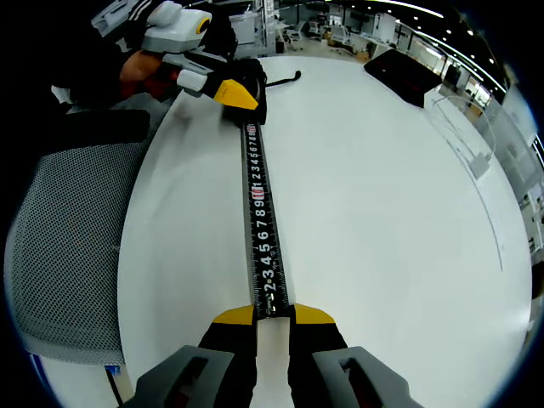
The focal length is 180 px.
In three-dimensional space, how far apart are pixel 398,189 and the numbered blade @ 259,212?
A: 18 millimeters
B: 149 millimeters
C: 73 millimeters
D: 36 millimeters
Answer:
B
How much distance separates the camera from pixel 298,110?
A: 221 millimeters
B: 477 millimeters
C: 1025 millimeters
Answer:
A
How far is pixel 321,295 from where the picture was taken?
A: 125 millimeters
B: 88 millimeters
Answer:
A
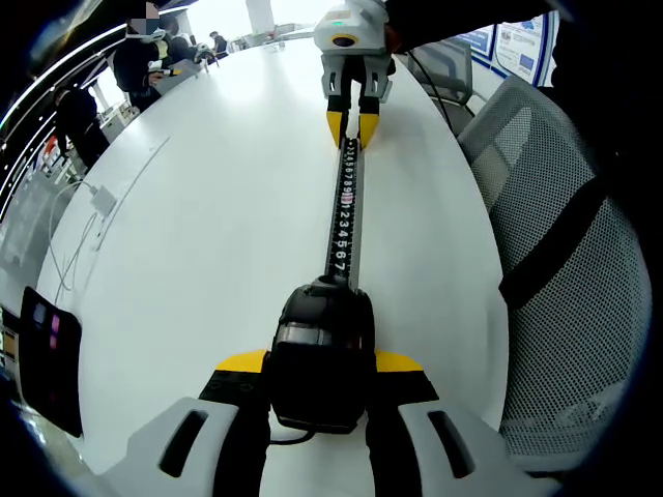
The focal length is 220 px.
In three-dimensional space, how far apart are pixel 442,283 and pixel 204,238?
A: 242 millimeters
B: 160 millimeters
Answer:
A
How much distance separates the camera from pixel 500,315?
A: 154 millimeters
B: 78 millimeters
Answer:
A
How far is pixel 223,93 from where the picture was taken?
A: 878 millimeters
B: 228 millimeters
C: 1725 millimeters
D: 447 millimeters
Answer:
D
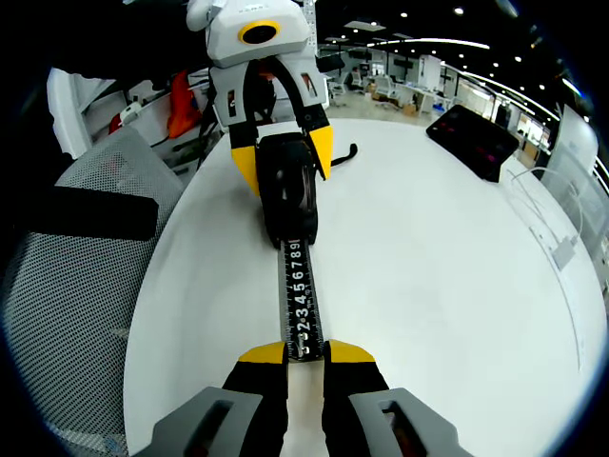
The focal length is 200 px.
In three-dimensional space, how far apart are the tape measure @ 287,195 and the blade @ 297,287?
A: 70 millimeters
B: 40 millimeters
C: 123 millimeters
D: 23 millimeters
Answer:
A
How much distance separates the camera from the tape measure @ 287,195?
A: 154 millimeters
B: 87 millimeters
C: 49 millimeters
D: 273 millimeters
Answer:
A
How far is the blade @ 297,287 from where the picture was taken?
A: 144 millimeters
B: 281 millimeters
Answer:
A
